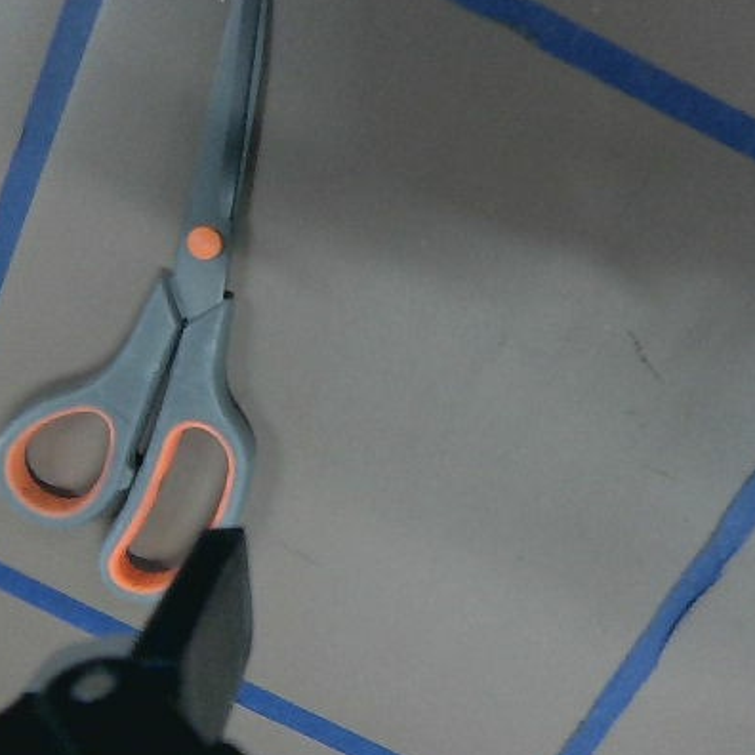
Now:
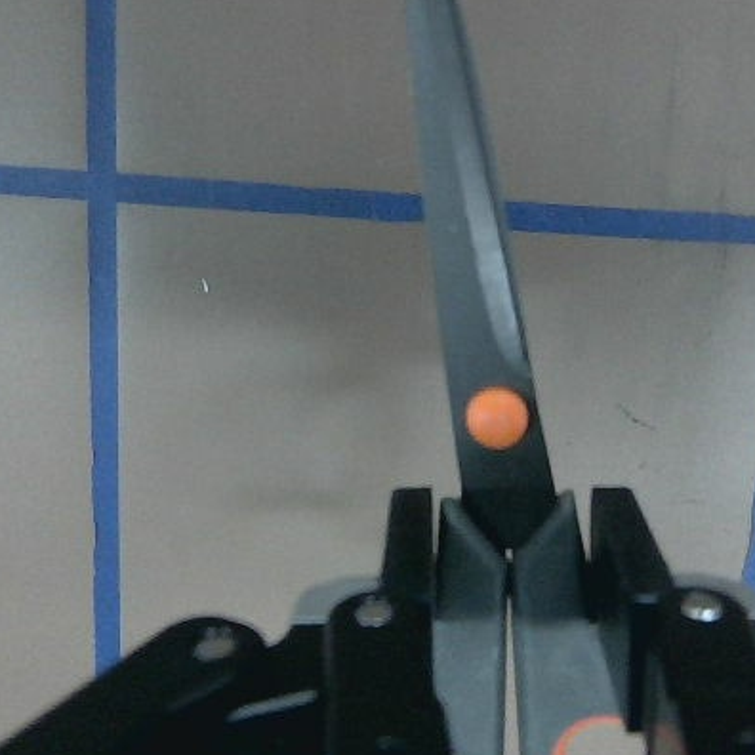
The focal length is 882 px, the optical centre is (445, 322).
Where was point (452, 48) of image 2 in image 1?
moved
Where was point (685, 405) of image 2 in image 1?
[706, 366]
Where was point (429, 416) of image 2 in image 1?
[419, 258]
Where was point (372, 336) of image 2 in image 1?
[394, 140]
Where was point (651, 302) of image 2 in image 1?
[722, 234]
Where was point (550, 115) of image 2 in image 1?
out of view
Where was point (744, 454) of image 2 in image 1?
[745, 447]
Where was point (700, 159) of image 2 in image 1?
out of view
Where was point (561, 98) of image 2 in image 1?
out of view
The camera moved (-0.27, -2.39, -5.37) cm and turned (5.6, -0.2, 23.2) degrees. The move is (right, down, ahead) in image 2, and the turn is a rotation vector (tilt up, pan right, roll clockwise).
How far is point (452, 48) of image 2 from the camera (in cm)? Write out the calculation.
Same point in image 1: it moved, so can't triangulate
Depth ~ 14.4 cm
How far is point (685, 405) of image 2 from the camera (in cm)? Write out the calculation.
Same point in image 1: (706, 366)
Lens distortion: small
Corrected for the turn = (706, 366) rotated by (-5.6, 0.2, -23.2) degrees = (724, 343)
Disparity in y = 343 - 405 = -62 px
Pixels from centre = 343 - 322 = 21 px
Depth = (focal length * move down - pixels from centre * move ahead) / disparity = (882 * (-2.39) - 21 * (-5.37)) / (-62) = (-2107.98 - (-112.77)) / (-62) = -1995.21 / (-62) = 32.2 cm
